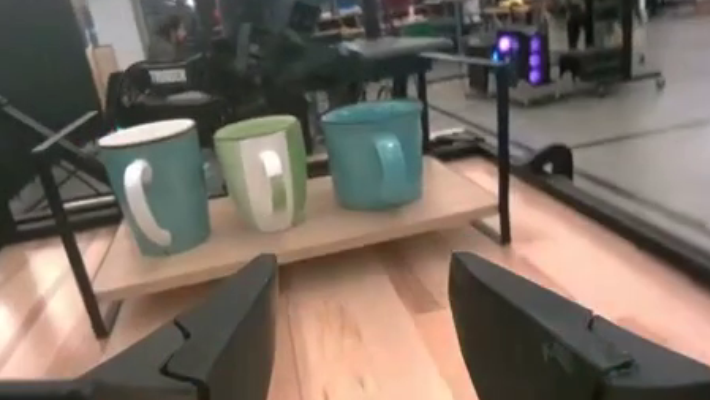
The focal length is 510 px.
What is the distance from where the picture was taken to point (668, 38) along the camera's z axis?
5858mm

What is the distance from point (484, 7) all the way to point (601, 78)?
50.57 inches

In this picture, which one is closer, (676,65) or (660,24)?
(676,65)

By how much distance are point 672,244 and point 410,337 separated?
25.4 cm

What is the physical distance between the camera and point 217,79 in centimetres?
69.2

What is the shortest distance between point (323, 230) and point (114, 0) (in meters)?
4.429

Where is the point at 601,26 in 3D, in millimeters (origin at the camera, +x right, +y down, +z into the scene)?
(2255, -1601, 4829)

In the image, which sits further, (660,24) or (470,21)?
(660,24)

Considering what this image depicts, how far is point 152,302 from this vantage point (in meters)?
0.501

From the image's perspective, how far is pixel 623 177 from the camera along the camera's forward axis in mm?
3037

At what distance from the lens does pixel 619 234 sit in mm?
522

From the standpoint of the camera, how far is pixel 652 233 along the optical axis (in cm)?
49.8

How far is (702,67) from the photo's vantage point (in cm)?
509.8

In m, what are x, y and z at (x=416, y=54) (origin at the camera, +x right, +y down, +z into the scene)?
(0.138, -0.332, 1.176)

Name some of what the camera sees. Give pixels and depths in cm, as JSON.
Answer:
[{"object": "shelf", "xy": [329, 231], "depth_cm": 50.6}]

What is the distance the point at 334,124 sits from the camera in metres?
0.514

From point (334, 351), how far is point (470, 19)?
5.221 metres

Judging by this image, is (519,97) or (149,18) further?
(519,97)
